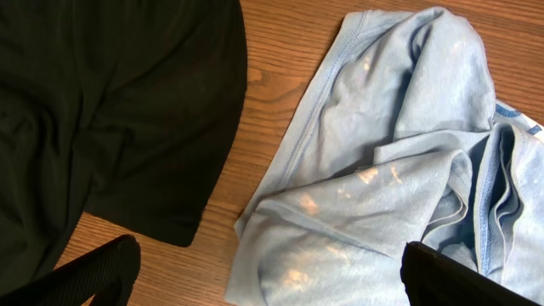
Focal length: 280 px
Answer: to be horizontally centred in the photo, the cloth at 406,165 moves left.
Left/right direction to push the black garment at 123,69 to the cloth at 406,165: right.
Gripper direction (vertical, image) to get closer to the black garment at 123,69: up.
